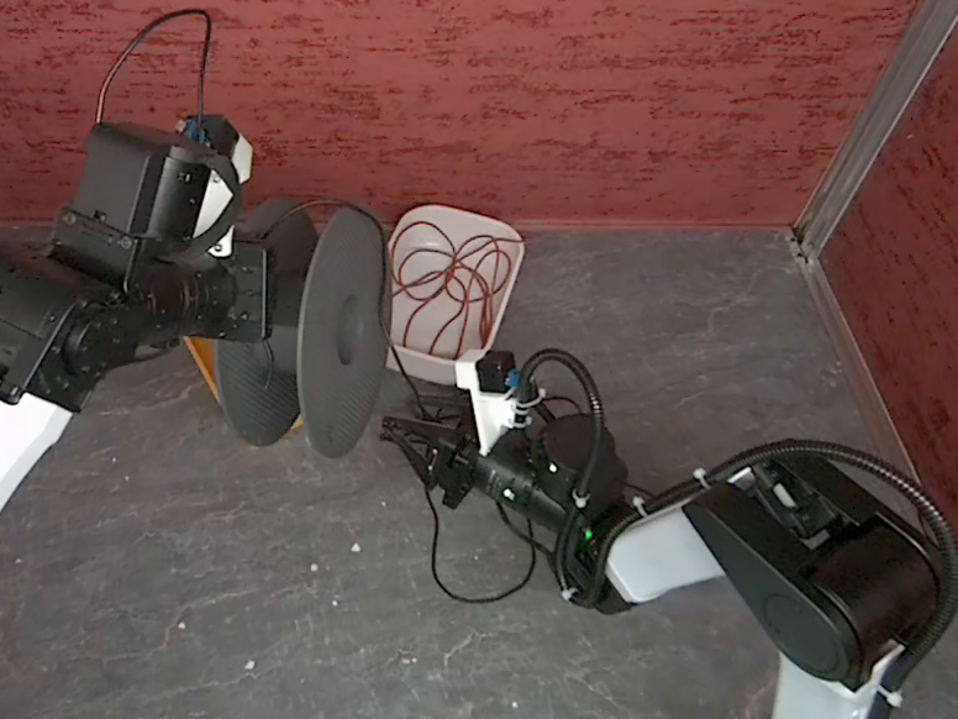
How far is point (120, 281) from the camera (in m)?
0.47
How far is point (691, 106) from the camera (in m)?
1.11
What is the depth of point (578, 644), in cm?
88.2
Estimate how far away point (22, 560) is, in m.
0.94
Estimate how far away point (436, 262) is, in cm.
118.1
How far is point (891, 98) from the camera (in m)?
1.07
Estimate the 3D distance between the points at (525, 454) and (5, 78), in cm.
76.5
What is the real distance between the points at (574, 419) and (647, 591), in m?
0.15
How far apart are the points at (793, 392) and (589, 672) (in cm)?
44.7
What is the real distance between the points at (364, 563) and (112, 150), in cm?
60.1
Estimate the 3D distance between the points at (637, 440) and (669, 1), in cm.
49.5
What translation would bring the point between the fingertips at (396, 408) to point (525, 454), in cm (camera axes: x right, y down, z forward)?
11.4, 3.5, -6.9
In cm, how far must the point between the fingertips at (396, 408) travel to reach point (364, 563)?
17.7
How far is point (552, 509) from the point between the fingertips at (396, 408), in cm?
18.3
